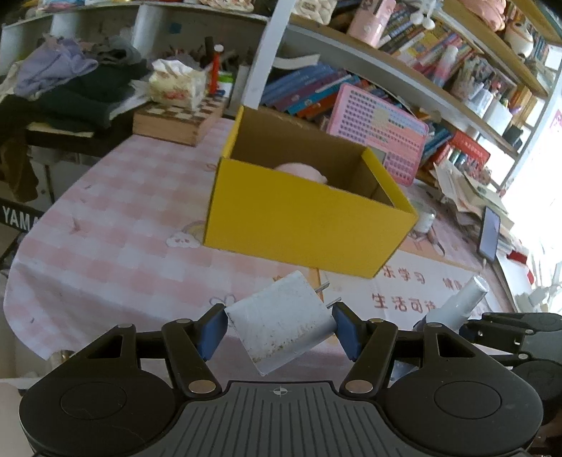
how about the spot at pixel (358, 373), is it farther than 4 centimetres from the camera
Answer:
yes
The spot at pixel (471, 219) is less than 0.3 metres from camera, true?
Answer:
no
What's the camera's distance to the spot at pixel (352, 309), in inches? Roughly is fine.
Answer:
approx. 12 inches
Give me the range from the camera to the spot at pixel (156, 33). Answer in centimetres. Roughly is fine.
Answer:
approx. 66 centimetres
